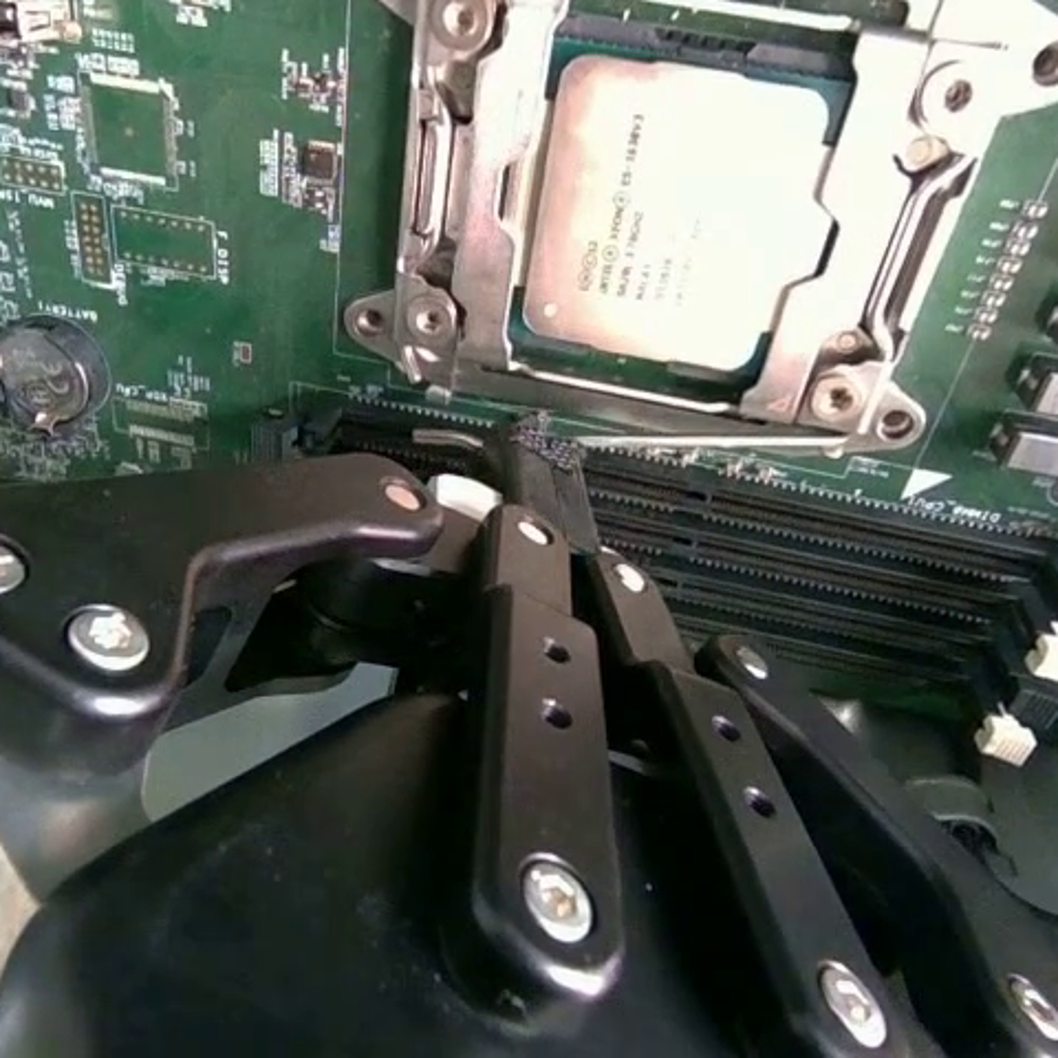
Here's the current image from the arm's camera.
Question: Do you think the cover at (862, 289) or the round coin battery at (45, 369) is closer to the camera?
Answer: The cover

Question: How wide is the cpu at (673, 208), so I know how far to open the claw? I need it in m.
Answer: 0.044 m

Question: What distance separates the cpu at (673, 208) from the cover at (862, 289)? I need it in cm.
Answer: 3.2 cm

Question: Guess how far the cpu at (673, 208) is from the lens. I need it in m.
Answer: 0.131 m

